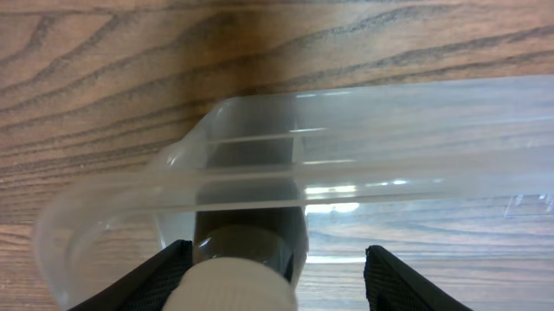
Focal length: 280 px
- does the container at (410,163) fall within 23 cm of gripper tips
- Yes.
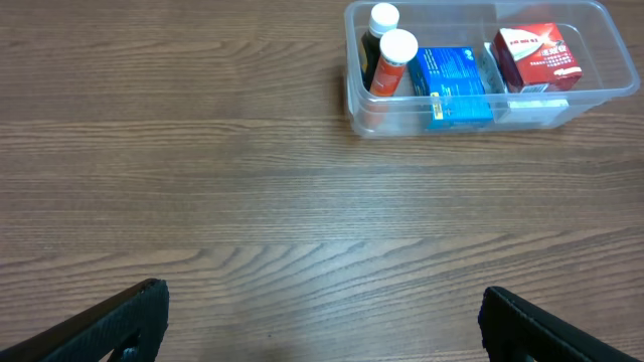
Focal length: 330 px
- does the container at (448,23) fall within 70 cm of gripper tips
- Yes.
